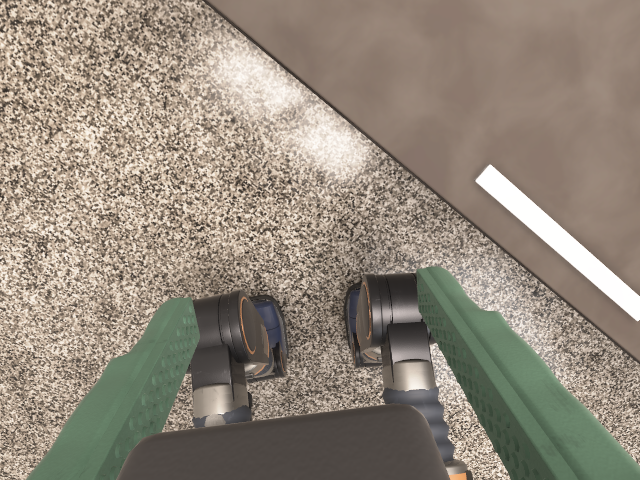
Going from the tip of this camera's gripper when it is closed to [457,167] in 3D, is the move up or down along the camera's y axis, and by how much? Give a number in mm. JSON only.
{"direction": "up", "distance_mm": 73}

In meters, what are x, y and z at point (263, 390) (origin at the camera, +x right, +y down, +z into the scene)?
(-0.147, 0.390, 1.183)

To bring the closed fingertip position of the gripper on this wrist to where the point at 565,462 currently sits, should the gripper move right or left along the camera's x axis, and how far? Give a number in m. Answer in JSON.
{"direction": "right", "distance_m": 0.047}

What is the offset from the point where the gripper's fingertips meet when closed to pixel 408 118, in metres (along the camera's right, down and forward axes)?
(0.064, -0.104, 0.137)

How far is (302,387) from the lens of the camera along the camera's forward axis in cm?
118.5

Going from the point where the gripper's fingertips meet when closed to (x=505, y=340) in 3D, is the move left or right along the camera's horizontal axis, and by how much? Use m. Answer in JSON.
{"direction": "right", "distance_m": 0.051}

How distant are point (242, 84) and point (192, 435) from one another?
980 millimetres

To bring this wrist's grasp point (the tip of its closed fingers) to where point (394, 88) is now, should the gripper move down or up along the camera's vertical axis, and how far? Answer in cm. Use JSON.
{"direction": "up", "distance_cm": 12.2}

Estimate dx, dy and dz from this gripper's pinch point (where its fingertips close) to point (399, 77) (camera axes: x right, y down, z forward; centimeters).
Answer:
(5.6, -12.9, 12.9)

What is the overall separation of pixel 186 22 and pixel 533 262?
844 mm

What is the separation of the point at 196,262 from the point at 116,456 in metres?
1.003

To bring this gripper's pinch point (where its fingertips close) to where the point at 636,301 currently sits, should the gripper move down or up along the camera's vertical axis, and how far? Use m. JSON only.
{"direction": "down", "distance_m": 0.024}

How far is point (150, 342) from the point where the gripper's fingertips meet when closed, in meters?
0.056

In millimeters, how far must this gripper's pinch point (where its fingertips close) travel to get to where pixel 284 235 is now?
894

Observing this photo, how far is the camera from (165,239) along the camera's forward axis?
3.436 ft

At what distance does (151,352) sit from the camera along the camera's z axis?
12.9 centimetres

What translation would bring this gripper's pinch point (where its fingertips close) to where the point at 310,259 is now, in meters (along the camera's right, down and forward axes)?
(-0.018, 0.023, 0.910)

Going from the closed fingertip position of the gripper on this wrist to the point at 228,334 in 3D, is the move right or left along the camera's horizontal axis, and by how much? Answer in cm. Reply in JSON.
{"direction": "left", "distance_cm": 12.6}

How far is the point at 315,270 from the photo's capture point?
108.7cm

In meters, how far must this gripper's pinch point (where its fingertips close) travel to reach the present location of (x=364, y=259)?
0.923
